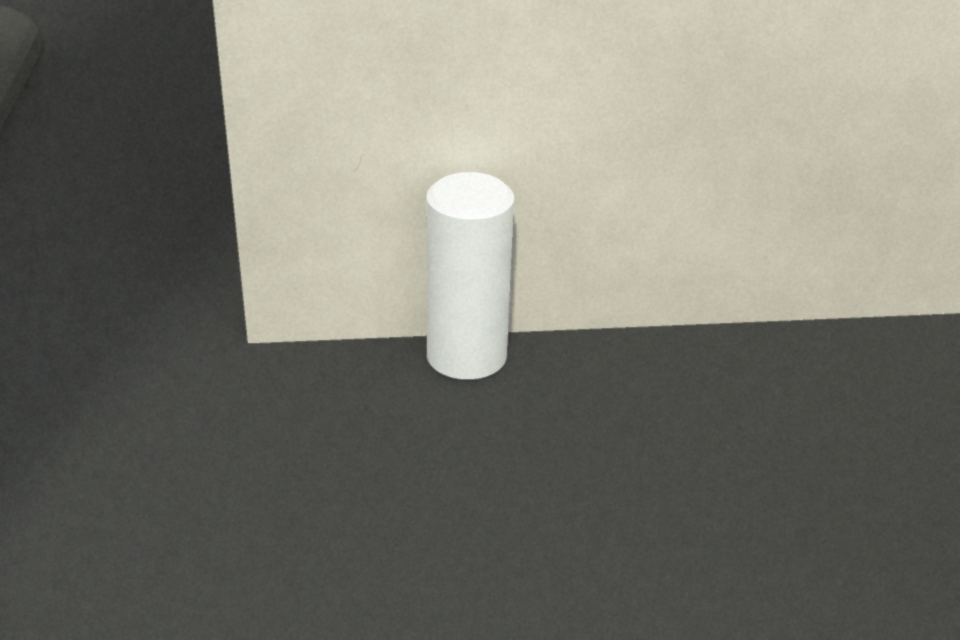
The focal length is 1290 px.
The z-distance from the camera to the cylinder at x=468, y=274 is 268 mm.
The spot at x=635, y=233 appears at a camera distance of 288 mm.
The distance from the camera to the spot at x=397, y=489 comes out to 257 mm.
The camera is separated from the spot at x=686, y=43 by 262 mm.
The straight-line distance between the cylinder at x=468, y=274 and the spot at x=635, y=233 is 44 mm.
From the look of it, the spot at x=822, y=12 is 261 mm from the camera.
